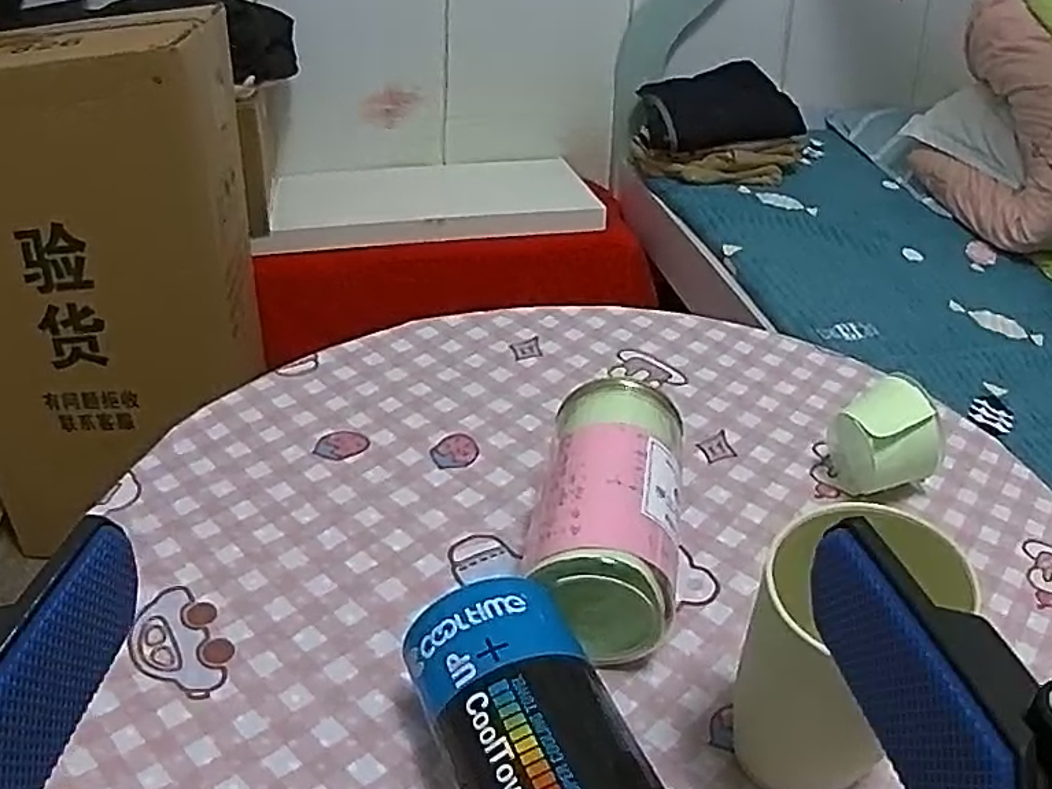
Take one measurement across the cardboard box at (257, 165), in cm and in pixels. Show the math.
Real size ≈ 28.3 cm
Endpoints: (253, 84), (261, 236)
Size in pixels = √((261 - 253)² + (236 - 84)²) = 152 px
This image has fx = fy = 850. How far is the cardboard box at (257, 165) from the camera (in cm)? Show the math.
Depth = focal length · real size / size in pixels = 850 · 28.3 / 152 = 158.3 cm
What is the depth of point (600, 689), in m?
0.277
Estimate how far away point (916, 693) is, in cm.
7.5
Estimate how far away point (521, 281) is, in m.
1.580
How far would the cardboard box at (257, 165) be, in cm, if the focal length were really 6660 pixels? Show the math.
Depth = focal length · real size / size in pixels = 6660 · 28.3 / 152 = 1240.0 cm
